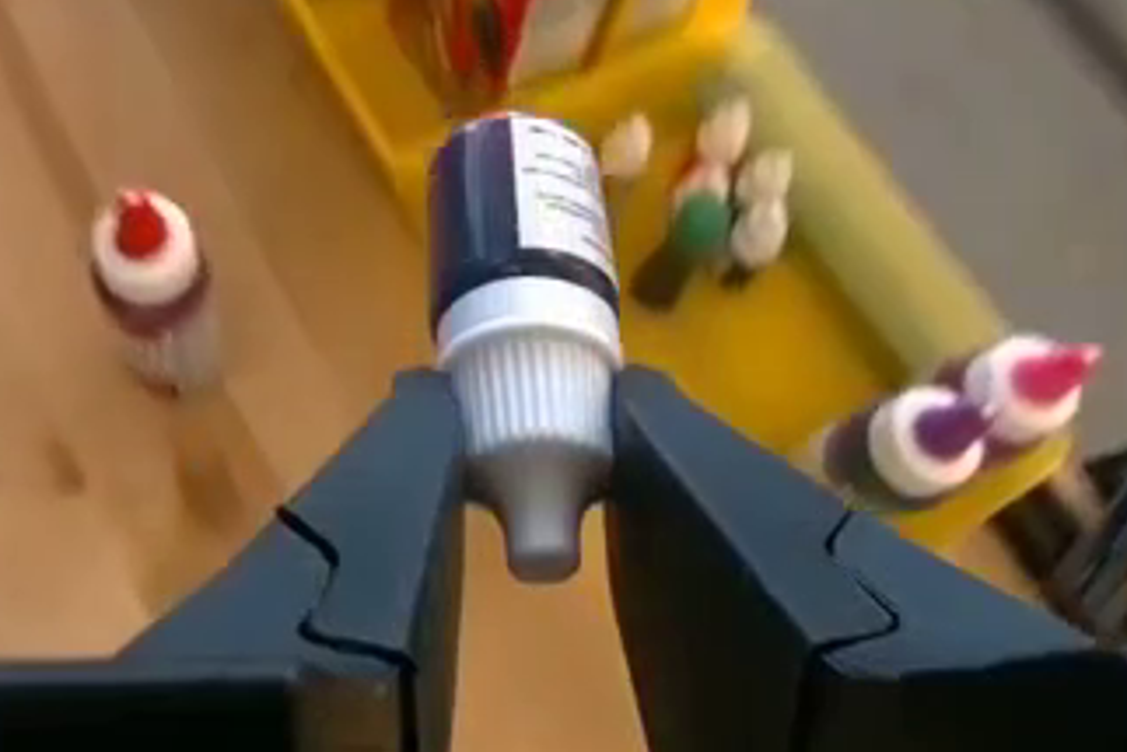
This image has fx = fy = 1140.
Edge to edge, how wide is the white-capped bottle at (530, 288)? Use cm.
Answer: Just about 1.6 centimetres.
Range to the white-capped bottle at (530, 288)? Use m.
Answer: It's about 0.105 metres away.
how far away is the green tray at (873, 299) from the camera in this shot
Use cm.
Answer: I'd say 41.1 centimetres.
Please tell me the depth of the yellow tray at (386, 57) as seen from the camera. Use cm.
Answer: Roughly 45.6 centimetres.
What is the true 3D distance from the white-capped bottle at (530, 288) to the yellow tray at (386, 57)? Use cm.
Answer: Somewhere around 36.0 centimetres.
